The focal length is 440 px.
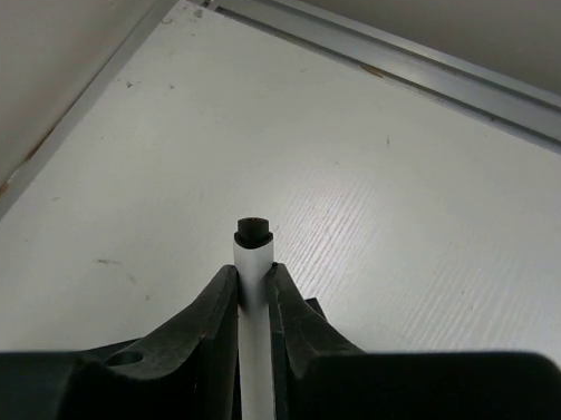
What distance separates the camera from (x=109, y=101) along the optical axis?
43.2 cm

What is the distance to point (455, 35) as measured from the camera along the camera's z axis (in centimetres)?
39.0

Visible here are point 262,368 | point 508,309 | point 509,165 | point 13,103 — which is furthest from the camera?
point 13,103

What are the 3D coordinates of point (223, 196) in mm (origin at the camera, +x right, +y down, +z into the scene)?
(-49, -11, 375)

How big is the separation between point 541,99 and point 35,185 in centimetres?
45.6

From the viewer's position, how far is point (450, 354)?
3.4 centimetres

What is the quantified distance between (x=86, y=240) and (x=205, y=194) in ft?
0.373

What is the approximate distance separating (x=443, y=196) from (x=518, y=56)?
5.53 inches

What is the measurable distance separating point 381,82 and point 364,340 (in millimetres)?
219

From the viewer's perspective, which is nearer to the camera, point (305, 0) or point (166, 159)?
point (166, 159)

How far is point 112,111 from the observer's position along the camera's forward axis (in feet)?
1.401

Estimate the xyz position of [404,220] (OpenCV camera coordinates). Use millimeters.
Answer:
(95, 8, 343)

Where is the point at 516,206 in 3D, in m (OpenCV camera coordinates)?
(0.177, -0.002, 0.332)

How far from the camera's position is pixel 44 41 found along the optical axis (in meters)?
0.399

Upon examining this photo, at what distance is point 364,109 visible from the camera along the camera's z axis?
1.255 ft

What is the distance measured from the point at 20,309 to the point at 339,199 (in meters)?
0.287

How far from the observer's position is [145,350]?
0.078 metres

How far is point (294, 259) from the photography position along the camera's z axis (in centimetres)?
34.6

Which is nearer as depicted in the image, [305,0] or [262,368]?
[262,368]

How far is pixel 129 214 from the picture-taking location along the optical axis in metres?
0.384

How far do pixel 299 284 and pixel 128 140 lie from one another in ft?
0.695

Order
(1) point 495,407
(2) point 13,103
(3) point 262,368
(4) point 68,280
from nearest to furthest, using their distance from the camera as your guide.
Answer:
(1) point 495,407, (3) point 262,368, (4) point 68,280, (2) point 13,103

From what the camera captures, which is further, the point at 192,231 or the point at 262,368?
the point at 192,231
